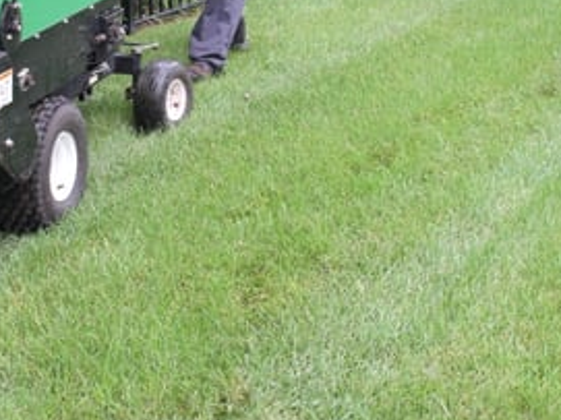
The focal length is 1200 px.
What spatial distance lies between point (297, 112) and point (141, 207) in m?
1.54

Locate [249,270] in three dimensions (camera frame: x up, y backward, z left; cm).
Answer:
(-21, -423, 11)

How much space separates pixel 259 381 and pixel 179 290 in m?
0.65

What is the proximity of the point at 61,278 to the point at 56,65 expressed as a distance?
1000mm

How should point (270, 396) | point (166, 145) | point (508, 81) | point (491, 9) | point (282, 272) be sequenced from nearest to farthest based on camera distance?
1. point (270, 396)
2. point (282, 272)
3. point (166, 145)
4. point (508, 81)
5. point (491, 9)

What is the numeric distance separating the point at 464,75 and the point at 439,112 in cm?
76

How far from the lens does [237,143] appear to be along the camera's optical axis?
18.5 feet

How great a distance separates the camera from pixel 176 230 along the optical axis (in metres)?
4.55

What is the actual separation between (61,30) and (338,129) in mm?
1622

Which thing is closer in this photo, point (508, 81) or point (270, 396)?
point (270, 396)

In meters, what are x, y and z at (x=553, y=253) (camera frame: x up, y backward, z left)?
(-0.15, -4.39, -0.96)

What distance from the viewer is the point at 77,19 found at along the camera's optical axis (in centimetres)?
493

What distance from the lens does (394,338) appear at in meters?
3.76

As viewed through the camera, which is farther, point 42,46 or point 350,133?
point 350,133

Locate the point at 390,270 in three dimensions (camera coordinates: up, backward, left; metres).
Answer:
(-0.21, -4.25, -0.38)

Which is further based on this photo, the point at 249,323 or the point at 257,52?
the point at 257,52

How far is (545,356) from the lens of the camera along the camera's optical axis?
11.9ft

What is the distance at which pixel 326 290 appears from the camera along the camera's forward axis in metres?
4.08

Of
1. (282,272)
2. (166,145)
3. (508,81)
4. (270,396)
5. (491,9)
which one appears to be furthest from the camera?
(491,9)

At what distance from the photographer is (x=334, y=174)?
203 inches

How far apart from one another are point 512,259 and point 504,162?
44.6 inches

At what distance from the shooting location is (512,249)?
4.43 metres

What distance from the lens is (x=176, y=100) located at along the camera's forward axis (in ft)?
19.7
